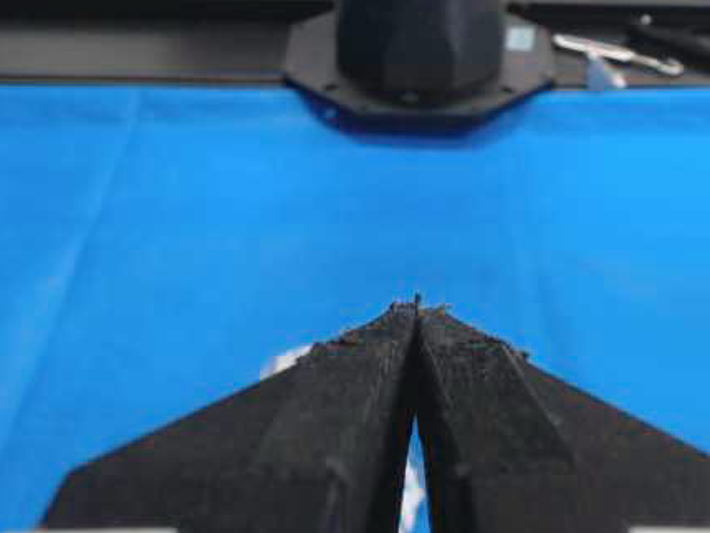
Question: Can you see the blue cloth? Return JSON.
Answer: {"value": true}

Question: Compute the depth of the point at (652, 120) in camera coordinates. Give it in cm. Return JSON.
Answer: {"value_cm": 75.2}

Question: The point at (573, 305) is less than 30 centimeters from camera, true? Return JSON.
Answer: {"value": false}

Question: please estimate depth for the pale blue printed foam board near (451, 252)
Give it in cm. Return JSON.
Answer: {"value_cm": null}

